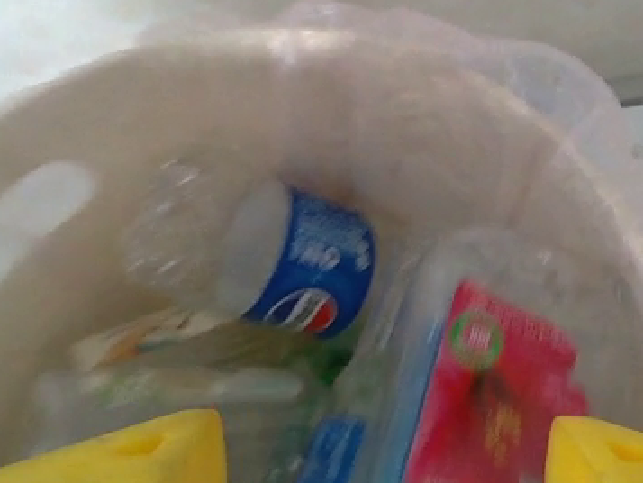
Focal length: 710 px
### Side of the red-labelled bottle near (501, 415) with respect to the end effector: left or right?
Right.

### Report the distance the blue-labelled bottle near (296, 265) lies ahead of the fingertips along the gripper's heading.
About 6.2 inches.

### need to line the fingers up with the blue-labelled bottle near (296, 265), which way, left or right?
Left.

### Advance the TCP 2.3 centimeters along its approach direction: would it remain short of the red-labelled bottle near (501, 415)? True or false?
True.

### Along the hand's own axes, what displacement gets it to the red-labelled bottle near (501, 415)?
Right by 1.0 inches / down by 1.7 inches / forward by 2.0 inches.

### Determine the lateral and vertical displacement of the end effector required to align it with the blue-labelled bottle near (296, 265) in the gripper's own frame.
Left by 1.4 inches / down by 2.7 inches.

